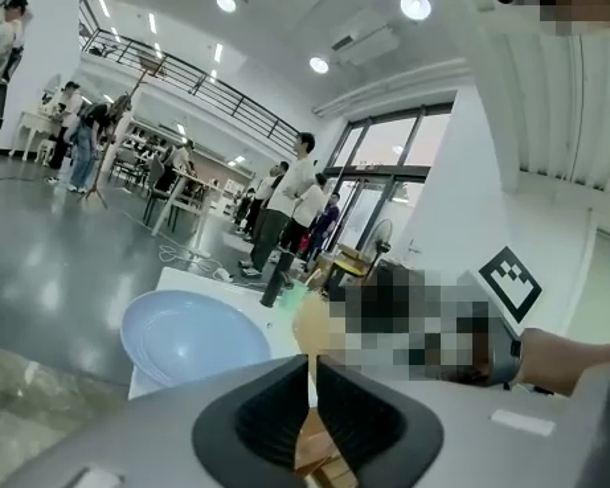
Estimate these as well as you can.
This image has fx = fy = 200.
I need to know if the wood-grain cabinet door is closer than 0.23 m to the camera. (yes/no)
can't see any wood-grain cabinet door

